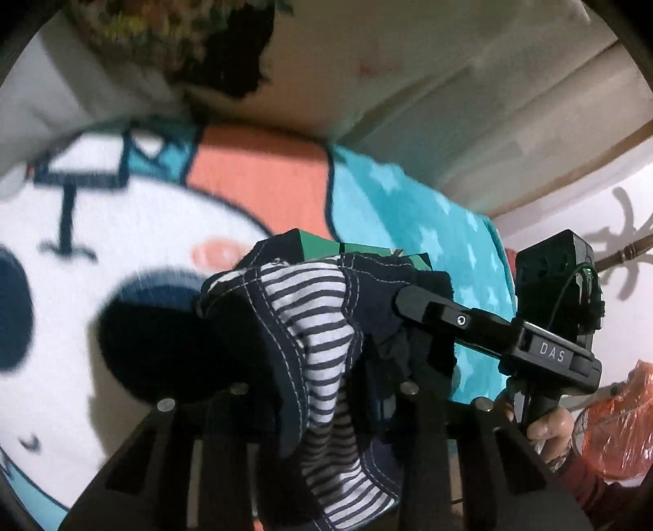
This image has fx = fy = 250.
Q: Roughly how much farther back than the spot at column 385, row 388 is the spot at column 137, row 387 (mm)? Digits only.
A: 29
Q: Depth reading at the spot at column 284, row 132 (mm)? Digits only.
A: 228
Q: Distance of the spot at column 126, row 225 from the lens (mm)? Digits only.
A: 129
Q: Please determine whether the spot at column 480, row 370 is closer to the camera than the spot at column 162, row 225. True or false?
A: False
